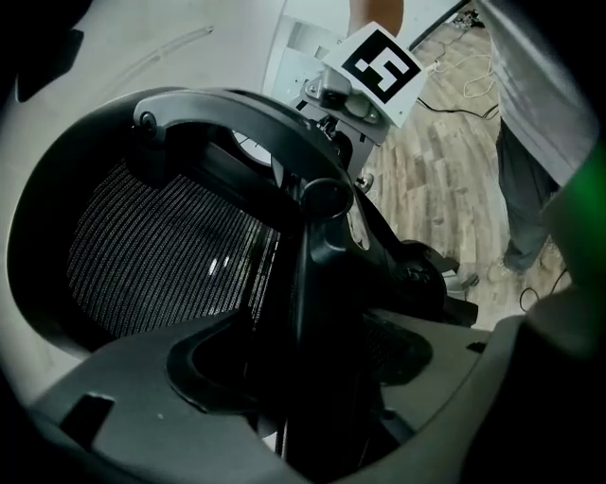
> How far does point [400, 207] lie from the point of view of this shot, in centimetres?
144.3 centimetres, roughly.
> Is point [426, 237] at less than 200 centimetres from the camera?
Yes
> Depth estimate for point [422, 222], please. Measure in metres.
Looks like 1.141 metres.
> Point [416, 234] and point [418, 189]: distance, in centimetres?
About 51.2 centimetres, straight-line.
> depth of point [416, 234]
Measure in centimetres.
Maybe 118.6 centimetres.
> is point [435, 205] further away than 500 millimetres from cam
Yes
